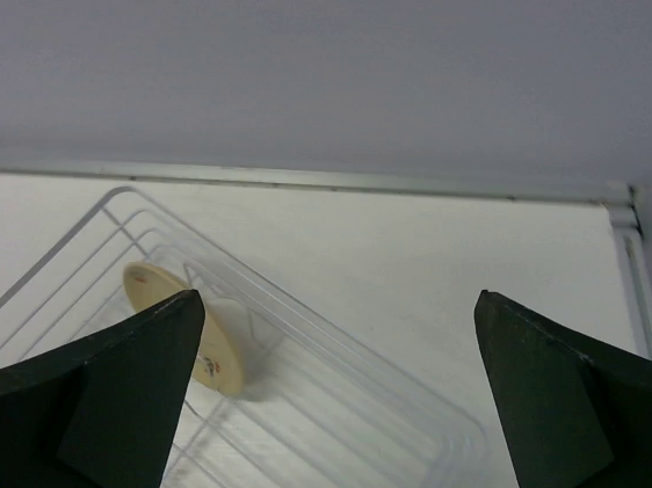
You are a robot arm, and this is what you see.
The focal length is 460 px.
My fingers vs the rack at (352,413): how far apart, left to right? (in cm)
right: 1.5 centimetres
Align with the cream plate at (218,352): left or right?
left
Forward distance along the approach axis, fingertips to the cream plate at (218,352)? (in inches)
approximately 4.1 inches
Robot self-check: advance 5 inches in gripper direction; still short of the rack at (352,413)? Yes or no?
no
